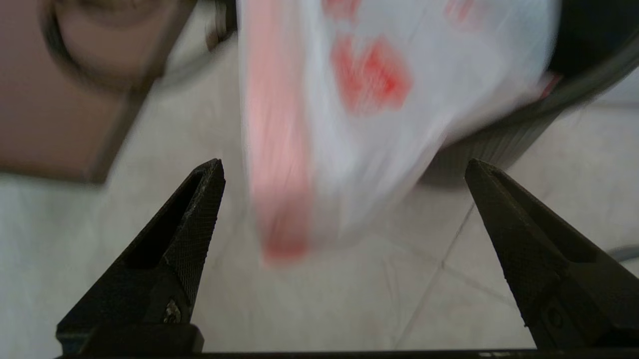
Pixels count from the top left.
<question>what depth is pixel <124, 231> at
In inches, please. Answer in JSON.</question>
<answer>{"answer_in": 23.9}</answer>
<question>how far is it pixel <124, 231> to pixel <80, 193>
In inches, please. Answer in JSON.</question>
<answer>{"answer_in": 5.7}</answer>
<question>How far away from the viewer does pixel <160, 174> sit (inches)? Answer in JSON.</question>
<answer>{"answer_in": 23.7}</answer>
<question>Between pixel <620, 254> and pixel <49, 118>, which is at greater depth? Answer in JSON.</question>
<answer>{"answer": "pixel <49, 118>"}</answer>
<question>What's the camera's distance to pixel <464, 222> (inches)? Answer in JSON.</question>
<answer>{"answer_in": 17.4}</answer>
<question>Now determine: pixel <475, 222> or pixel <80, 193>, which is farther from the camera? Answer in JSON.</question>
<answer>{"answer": "pixel <80, 193>"}</answer>
